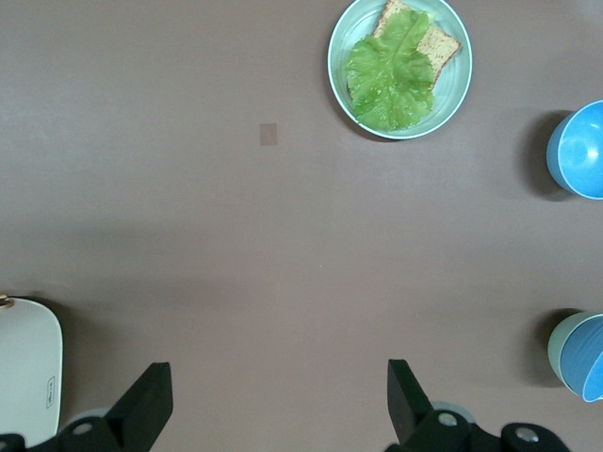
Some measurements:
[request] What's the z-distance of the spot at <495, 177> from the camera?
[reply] ~53.9 centimetres.
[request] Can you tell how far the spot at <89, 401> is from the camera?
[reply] ~53.2 centimetres.
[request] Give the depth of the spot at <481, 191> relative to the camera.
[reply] ~54.0 centimetres.
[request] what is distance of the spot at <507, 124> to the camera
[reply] ~53.0 centimetres.
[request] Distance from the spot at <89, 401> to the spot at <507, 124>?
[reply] ~73.6 centimetres.
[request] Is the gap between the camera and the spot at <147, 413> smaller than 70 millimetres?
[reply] No.
